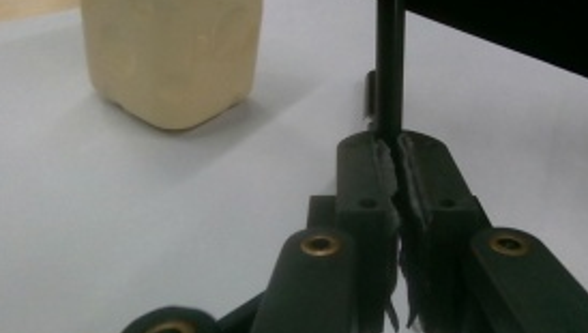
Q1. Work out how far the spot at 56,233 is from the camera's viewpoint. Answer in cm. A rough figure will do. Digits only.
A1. 22

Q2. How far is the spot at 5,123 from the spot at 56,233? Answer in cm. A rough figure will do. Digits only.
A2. 9

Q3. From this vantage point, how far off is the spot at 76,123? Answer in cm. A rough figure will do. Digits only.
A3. 28

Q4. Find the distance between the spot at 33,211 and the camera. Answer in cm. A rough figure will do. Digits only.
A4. 23

